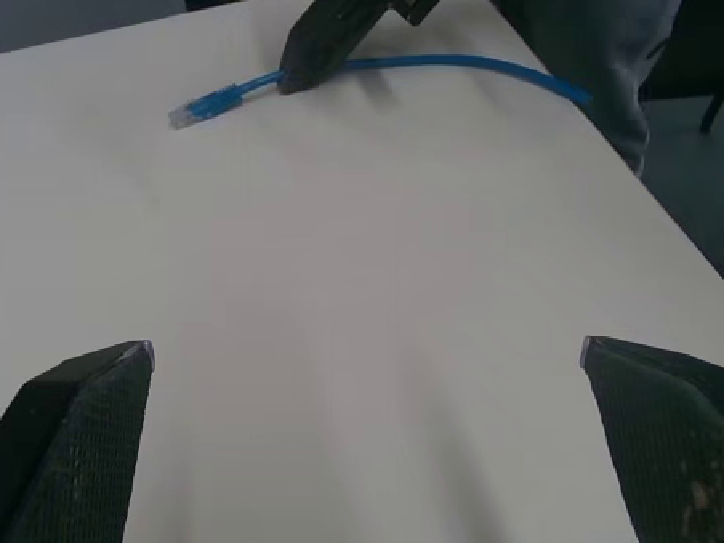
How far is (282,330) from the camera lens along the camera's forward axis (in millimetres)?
237

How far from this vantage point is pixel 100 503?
2.94 inches

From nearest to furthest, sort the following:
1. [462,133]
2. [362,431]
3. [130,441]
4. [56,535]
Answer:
[56,535] → [130,441] → [362,431] → [462,133]

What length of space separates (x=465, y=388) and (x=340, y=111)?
7.65 inches

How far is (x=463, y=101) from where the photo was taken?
34.5 centimetres

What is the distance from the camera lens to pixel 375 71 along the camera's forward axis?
376mm

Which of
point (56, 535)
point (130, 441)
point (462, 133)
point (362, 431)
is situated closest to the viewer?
point (56, 535)

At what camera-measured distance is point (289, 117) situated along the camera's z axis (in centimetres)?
35.2

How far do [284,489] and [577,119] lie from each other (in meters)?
0.24

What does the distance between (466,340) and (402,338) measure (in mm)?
23

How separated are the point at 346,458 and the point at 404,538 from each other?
3.1cm

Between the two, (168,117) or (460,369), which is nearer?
(460,369)

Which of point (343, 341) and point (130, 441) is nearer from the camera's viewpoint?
point (130, 441)

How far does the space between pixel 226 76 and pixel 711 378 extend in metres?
0.37

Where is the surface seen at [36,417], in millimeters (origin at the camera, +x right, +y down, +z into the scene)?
(-37, 16, 68)

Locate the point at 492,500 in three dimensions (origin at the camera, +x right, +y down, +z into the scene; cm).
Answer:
(3.8, 6.6, 18.2)

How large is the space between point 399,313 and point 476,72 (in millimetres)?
188

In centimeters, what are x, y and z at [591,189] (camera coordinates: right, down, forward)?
(10.1, -3.6, 28.6)

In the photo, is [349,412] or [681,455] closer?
[681,455]

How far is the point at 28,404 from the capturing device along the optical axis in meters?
0.07

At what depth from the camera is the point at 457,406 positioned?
206 mm

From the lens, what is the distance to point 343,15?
329 mm

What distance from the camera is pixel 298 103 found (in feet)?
1.18
